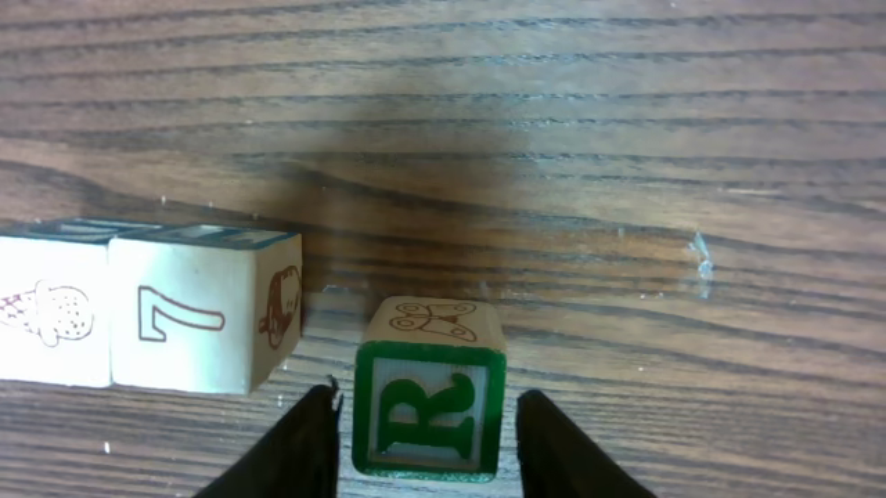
(1) Does the end effector have to travel left to line up with the letter cube at <208, 278>?
Solution: Yes
(2) In camera terms, does the TCP go up or down to point at the letter cube at <208, 278>?
Solution: up
(3) Report fingertip-to-teal-lettered cube at <432, 360> range. (in centimetres) Leave out the unit.
Solution: 2.0
(4) Find the distance between the letter cube at <208, 278> and the camera. (in centimetres) Leave out the unit.
Solution: 8.7
